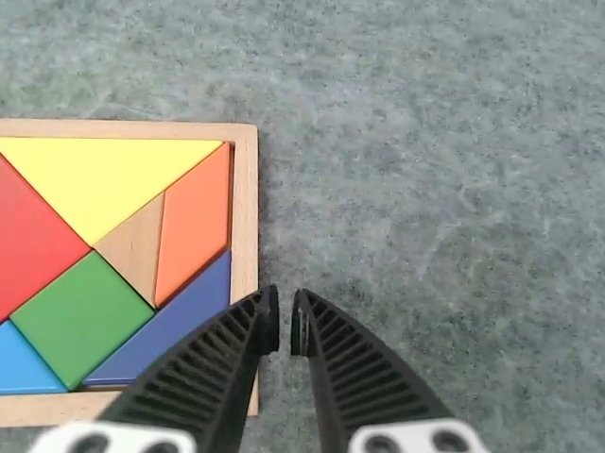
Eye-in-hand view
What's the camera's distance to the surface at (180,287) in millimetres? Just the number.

162

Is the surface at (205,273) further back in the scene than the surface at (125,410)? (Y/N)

Y

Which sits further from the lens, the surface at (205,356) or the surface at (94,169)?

surface at (94,169)

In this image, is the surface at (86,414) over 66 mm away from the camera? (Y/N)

Y

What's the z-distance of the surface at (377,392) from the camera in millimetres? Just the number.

87

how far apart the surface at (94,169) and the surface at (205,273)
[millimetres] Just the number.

66

